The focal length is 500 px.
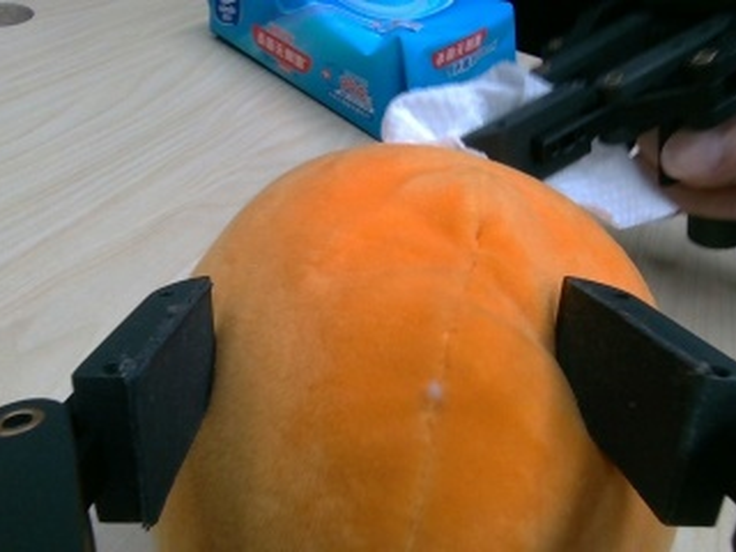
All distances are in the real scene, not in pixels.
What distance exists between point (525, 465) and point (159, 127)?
27.3cm

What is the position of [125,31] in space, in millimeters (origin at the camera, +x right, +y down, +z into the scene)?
(-182, -184, 360)

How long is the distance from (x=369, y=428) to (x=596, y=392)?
0.037m

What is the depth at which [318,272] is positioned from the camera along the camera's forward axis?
0.289 feet

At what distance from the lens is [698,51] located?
15.0 cm

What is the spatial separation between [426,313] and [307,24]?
0.878 feet

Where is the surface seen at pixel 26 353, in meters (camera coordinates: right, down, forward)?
(-0.122, 0.028, 0.169)

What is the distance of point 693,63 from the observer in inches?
5.77

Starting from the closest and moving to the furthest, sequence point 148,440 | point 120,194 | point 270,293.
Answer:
1. point 148,440
2. point 270,293
3. point 120,194

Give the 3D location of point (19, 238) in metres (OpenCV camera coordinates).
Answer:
(-0.151, -0.016, 0.205)

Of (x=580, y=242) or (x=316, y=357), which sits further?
(x=580, y=242)

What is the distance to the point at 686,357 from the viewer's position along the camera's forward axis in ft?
0.224

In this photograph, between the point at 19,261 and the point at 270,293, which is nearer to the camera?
the point at 270,293

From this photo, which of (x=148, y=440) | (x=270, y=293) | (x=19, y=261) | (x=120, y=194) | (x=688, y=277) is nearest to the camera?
(x=148, y=440)

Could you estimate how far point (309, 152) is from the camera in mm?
283

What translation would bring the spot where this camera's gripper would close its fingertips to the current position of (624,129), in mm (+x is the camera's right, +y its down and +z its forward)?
(73, -50, 41)

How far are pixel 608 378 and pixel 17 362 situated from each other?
0.183 m

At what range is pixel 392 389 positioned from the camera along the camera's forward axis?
0.253 ft

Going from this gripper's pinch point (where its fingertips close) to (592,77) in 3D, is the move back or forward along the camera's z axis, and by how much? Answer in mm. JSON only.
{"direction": "forward", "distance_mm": 64}

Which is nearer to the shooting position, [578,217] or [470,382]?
[470,382]

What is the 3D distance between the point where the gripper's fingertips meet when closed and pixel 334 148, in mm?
197

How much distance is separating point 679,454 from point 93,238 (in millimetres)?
221

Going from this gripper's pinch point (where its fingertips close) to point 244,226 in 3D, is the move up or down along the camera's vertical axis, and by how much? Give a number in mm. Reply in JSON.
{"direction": "up", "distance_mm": 17}

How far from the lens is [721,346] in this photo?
22.8 centimetres

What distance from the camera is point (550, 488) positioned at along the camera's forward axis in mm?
76

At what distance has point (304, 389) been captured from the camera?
7.9 centimetres

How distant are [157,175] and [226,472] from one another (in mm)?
206
